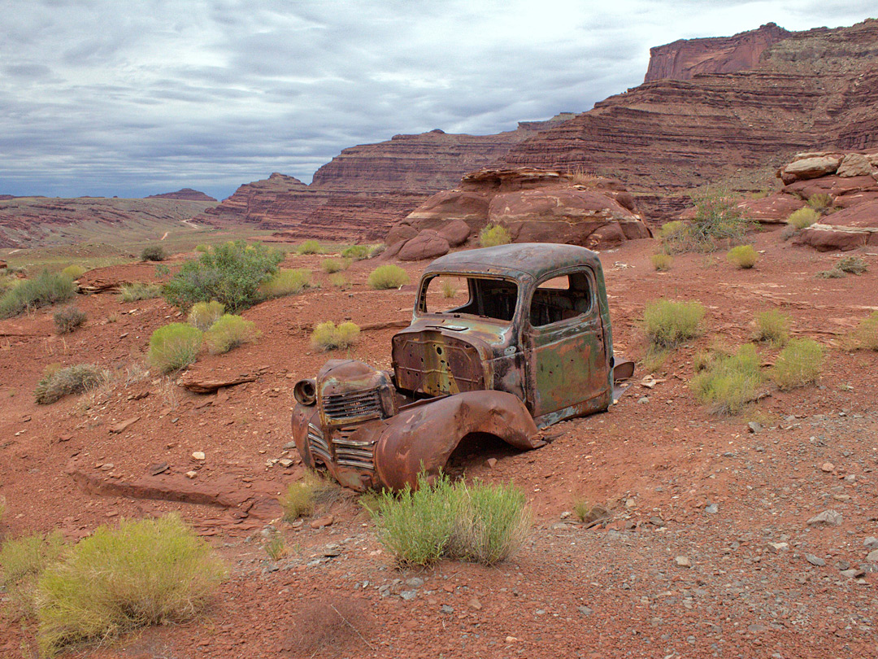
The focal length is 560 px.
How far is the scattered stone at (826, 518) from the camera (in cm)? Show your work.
Opposite edges: (807, 520), (842, 522)
Actual size ≈ 20.3 cm
Size in the image = sqrt((842 - 807)^2 + (522 - 520)^2) = 35 px
Depth = focal length * actual size / size in the image = 560 * 20.3 / 35 = 324.8 cm
